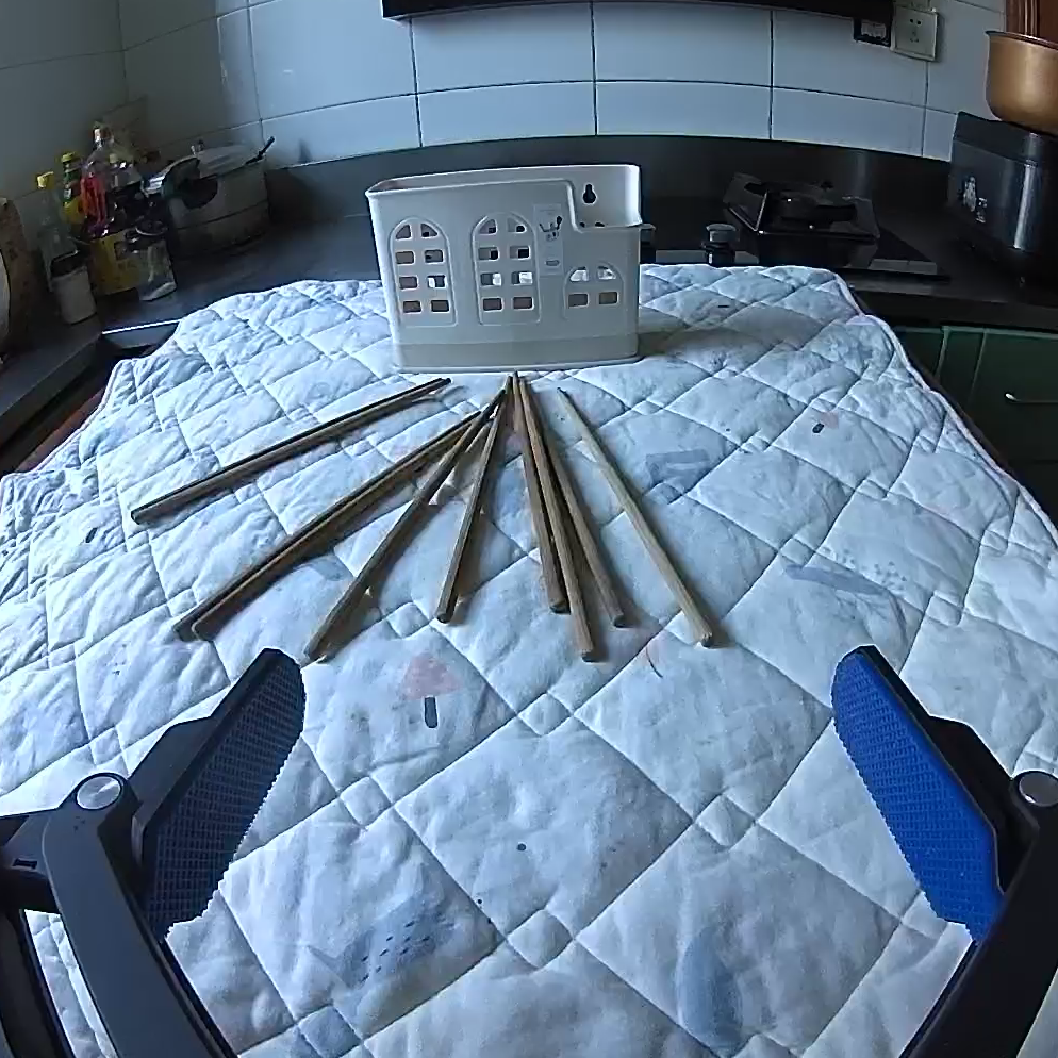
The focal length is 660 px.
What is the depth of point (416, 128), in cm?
109.5
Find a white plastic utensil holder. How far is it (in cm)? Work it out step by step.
Pixel: (508, 269)
Endpoints: (382, 277), (640, 263)
Size in pixels = √((640 - 382)² + (277 - 263)²) = 258 px
True size ≈ 18.8 cm
Distance from the camera = focal length × true size / size in pixels = 660 × 18.8 / 258 = 48.1 cm
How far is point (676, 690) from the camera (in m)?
0.248
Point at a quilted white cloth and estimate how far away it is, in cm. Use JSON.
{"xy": [566, 812], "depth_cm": 20.5}
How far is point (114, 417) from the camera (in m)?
0.478
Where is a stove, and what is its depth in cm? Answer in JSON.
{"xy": [811, 216], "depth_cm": 88.1}
